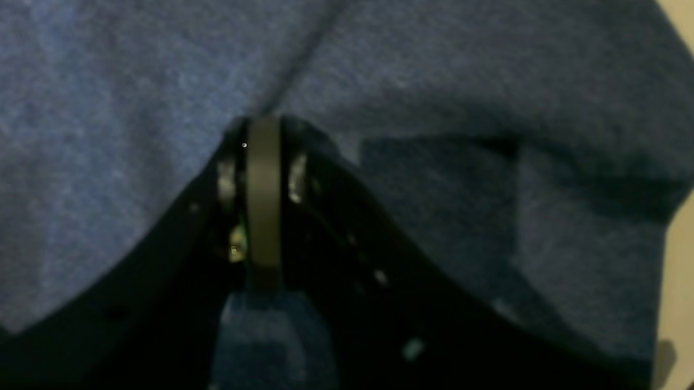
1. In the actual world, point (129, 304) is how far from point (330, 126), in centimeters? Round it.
approximately 9 centimeters
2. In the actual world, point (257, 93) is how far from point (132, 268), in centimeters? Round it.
approximately 8 centimeters
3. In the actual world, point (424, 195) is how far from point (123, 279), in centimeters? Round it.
approximately 10 centimeters
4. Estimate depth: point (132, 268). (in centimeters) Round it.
approximately 6 centimeters
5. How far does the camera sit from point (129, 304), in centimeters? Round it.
approximately 6 centimeters
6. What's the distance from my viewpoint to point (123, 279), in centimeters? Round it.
approximately 6 centimeters
